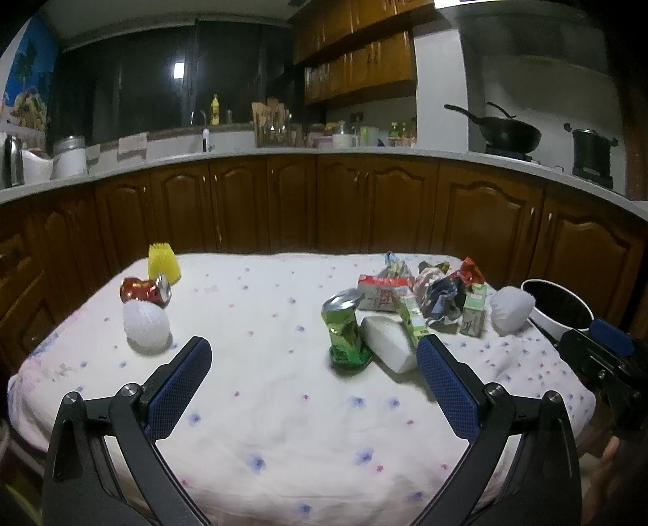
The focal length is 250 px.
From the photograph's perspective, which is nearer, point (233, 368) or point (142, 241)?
point (233, 368)

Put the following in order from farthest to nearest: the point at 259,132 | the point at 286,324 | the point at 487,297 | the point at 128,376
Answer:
the point at 259,132 > the point at 487,297 > the point at 286,324 > the point at 128,376

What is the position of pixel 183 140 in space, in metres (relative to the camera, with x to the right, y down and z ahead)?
(-0.936, -0.915, 1.468)

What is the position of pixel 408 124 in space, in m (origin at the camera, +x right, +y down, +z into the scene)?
(0.646, -0.961, 1.400)

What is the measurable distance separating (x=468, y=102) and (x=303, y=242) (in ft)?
4.41

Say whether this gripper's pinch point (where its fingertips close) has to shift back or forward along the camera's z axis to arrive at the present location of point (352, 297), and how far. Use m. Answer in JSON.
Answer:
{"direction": "forward", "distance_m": 0.124}

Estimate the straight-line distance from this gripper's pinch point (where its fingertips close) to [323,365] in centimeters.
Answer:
16.1

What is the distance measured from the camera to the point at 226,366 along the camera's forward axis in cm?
26.2

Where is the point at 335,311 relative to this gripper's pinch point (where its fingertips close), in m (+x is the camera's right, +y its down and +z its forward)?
(0.023, 0.009, 0.115)

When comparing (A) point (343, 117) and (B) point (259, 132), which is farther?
(A) point (343, 117)

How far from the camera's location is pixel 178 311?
1.176 feet

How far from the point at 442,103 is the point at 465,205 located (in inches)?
25.55

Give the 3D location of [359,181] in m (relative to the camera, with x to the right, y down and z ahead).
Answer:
(0.245, -0.457, 1.260)

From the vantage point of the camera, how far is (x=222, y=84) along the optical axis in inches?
60.90

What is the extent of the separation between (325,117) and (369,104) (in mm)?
584

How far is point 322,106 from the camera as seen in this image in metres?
1.96

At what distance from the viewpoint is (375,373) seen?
25.5 centimetres

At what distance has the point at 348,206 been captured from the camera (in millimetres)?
1392

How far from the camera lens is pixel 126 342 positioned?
0.902 ft

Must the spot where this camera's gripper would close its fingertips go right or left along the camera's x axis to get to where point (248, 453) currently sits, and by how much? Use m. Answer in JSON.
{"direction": "left", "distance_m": 0.054}

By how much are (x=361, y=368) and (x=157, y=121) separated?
6.827ft

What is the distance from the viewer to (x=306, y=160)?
4.916ft

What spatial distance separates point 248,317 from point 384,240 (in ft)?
3.25

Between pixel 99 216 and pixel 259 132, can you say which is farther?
pixel 259 132

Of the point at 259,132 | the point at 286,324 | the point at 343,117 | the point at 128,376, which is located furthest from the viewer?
the point at 343,117

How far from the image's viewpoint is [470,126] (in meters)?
0.90

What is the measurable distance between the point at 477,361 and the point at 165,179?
4.736 feet
